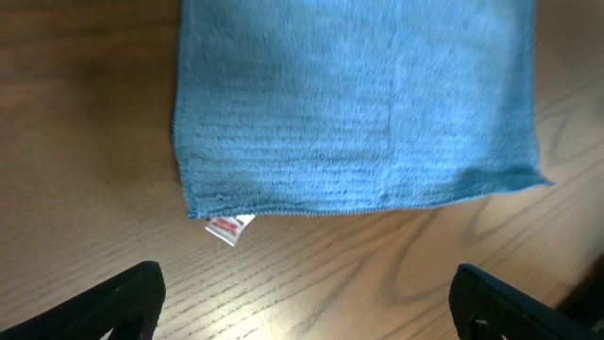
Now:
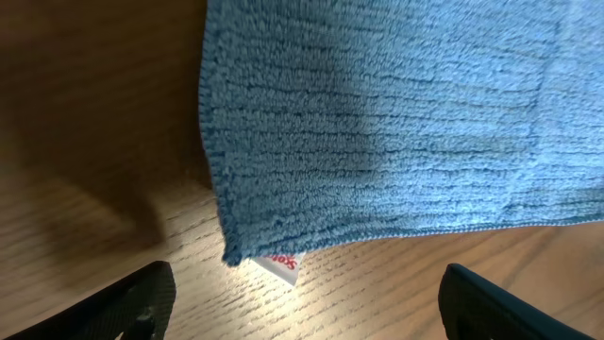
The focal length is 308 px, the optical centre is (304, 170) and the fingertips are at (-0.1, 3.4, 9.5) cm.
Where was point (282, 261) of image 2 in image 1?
[227, 230]
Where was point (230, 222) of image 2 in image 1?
[191, 195]
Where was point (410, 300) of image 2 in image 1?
[324, 266]
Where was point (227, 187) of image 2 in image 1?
[189, 177]
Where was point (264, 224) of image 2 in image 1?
[211, 198]
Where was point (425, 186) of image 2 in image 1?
[319, 181]
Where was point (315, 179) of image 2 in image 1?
[245, 177]
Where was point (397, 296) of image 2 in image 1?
[314, 262]
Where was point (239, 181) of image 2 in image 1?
[196, 174]
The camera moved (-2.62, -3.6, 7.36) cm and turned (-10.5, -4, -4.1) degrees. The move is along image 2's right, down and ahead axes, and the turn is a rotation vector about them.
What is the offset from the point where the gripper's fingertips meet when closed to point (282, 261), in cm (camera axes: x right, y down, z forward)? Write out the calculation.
Same point in image 1: (227, 230)
Lens distortion: small
Corrected for the turn = (227, 230) rotated by (10.5, 4, 4.1) degrees = (249, 168)
Shift in y = 168 - 261 = -93 px
Pixels from centre = 168 - 170 = -2 px
Depth = (focal length · move down - pixels from centre · move ahead) / shift = (308 · (-3.6) - (-2) · 7.36) / (-93) = (-1108.8 - (-14.72)) / (-93) = -1094.08 / (-93) = 11.8 cm
Right of the camera = (x - centre x) · depth / focal length = (282 - 304) · 11.8 / 308 = -0.8 cm
Down from the camera = (y - centre y) · depth / focal length = (261 - 170) · 11.8 / 308 = 3.5 cm
From the fingertips = (right, down, depth) - fingertips = (-0.8, 3.5, 11.8) - (-0.1, 3.4, 9.5) = (-0.7, 0.1, 2.3) cm
Between the fingers? no
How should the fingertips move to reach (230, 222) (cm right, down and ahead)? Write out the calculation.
Same point in image 1: (191, 195)
Lens distortion: small
Corrected for the turn = (191, 195) rotated by (10.5, 4, 4.1) degrees = (215, 131)
Shift in y = 131 - 222 = -91 px
Pixels from centre = 131 - 170 = -39 px
Depth = (focal length · move down - pixels from centre · move ahead) / shift = (308 · (-3.6) - (-39) · 7.36) / (-91) = (-1108.8 - (-287.04)) / (-91) = -821.76 / (-91) = 9.0 cm
Right of the camera = (x - centre x) · depth / focal length = (230 - 304) · 9.0 / 308 = -2.2 cm
Down from the camera = (y - centre y) · depth / focal length = (222 - 170) · 9.0 / 308 = 1.5 cm
From the fingertips = (right, down, depth) - fingertips = (-2.2, 1.5, 9.0) - (-0.1, 3.4, 9.5) = (-2.1, -1.9, -0.5) cm
Between the fingers? no
